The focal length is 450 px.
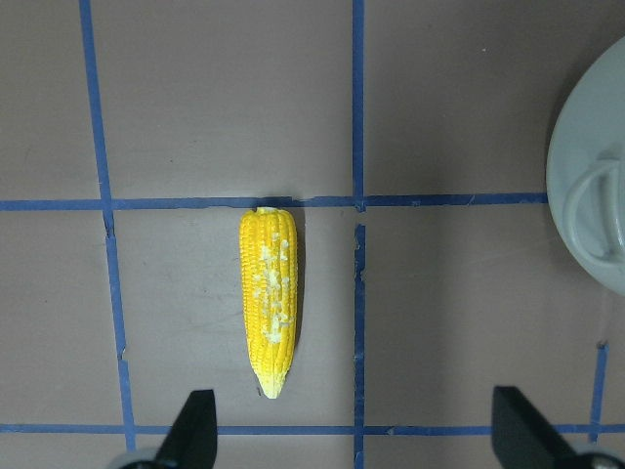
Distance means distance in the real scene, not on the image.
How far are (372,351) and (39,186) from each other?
357mm

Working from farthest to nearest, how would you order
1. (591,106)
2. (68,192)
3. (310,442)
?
(310,442) > (68,192) > (591,106)

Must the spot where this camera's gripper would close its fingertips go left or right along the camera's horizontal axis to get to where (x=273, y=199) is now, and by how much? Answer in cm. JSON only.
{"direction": "left", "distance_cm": 5.1}

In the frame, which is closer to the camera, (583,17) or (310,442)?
(583,17)

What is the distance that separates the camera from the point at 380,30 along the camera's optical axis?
0.392 m

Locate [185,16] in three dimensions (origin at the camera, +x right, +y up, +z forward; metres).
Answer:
(-0.113, 0.192, 0.393)

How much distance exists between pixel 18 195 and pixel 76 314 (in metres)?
0.126

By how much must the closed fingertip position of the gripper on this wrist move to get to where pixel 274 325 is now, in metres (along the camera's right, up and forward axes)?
(-0.048, -0.022, 0.240)

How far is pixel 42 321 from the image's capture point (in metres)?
0.453

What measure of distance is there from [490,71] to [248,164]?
0.230 m

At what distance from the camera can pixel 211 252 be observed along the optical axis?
0.436 metres

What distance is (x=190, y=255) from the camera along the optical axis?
0.437m

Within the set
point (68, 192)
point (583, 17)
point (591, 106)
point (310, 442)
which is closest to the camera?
point (591, 106)

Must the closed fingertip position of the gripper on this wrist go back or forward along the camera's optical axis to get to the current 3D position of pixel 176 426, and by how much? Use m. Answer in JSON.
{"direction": "back", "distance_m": 0.038}

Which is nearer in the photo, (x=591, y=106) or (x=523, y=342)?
(x=591, y=106)

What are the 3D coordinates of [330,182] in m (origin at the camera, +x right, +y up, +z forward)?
(0.014, 0.050, 0.419)

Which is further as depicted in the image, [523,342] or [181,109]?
[523,342]

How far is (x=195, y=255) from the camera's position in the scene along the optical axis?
1.433ft

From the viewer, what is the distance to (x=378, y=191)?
420 mm

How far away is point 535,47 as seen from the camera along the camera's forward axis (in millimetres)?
390

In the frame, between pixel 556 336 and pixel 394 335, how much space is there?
158 mm

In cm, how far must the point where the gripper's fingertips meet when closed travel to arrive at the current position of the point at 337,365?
30.4

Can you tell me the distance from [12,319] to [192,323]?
0.599 ft

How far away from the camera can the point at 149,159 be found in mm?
419

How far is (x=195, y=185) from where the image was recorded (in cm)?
42.3

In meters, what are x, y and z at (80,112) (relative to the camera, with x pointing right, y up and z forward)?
(-0.214, 0.113, 0.412)

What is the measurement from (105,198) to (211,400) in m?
0.342
